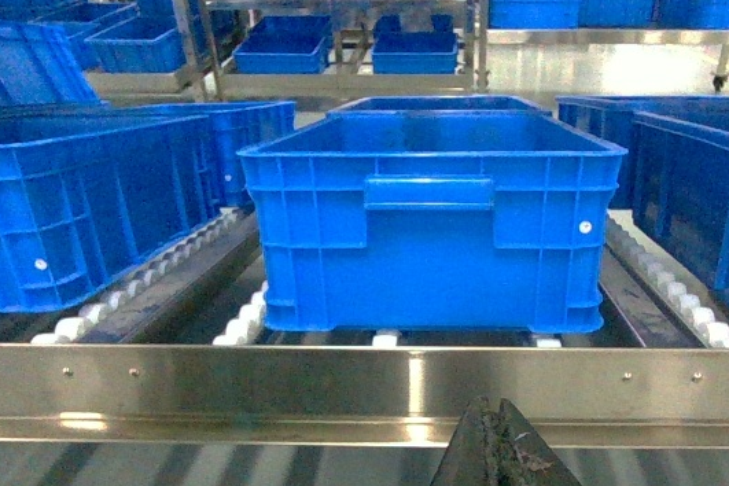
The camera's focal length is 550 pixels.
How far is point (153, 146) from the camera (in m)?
0.72
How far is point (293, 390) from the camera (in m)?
0.43
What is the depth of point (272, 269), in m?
0.49
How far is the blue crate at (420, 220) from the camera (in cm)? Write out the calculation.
Actual size ≈ 29.4 cm
Edges: (259, 220), (604, 222)
Size in the image = √((604 − 259)² + (222 − 220)²) = 345 px
Distance = focal length × actual size / size in the image = 550 × 29.4 / 345 = 46.9 cm
